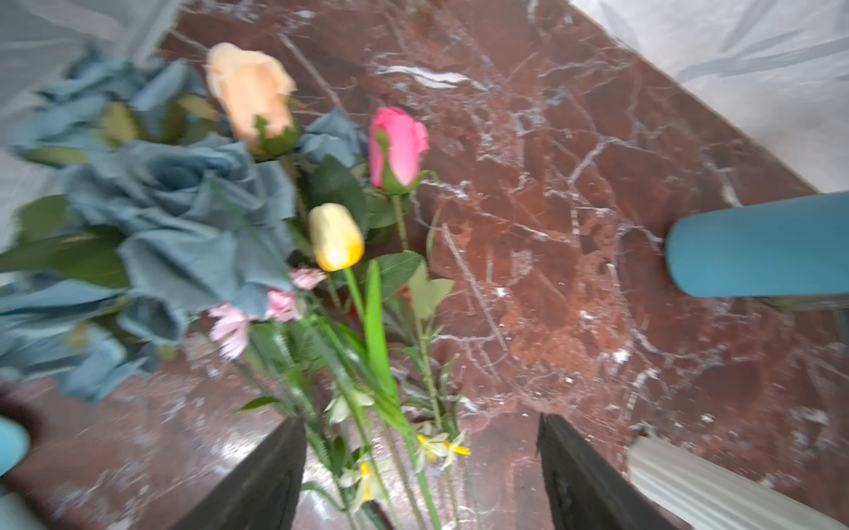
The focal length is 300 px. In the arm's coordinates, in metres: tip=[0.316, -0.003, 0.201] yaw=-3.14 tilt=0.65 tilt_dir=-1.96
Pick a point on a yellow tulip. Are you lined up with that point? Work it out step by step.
Yellow tulip: at (334, 232)
Spot straight below the gripper: (373, 357)
Offset right in the picture ≈ -0.030 m
Offset up in the picture ≈ 0.082 m
Picture right, in the arm's axes = (cos(yaw), sin(yaw)) = (cos(-3.14), sin(-3.14)) = (-1.000, -0.002)
Picture up, in the arm's axes = (-sin(yaw), cos(yaw)) = (0.002, -1.000)
Move = offset right × picture right + offset up × picture up = -0.030 × (-1.000, -0.002) + 0.082 × (0.002, -1.000) = (0.030, -0.082) m
New position = tip + move = (0.316, -0.003) + (0.030, -0.082) = (0.346, -0.085) m
Distance to move = √(0.030² + (-0.082)²) = 0.087 m
Lined up (within 0.02 m)? 0.087 ≥ 0.02, so no
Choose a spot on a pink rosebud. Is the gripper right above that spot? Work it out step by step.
Pink rosebud: at (405, 131)
Spot straight below the gripper: (373, 357)
Offset right in the picture ≈ 0.017 m
Offset up in the picture ≈ 0.155 m
Picture right, in the arm's axes = (cos(yaw), sin(yaw)) = (cos(-3.14), sin(-3.14)) = (-1.000, -0.002)
Picture up, in the arm's axes = (-sin(yaw), cos(yaw)) = (0.002, -1.000)
Move = offset right × picture right + offset up × picture up = 0.017 × (-1.000, -0.002) + 0.155 × (0.002, -1.000) = (-0.017, -0.155) m
New position = tip + move = (0.316, -0.003) + (-0.017, -0.155) = (0.299, -0.158) m
Distance to move = √((-0.017)² + (-0.155)²) = 0.156 m
Lined up (within 0.02 m)? 0.156 ≥ 0.02, so no
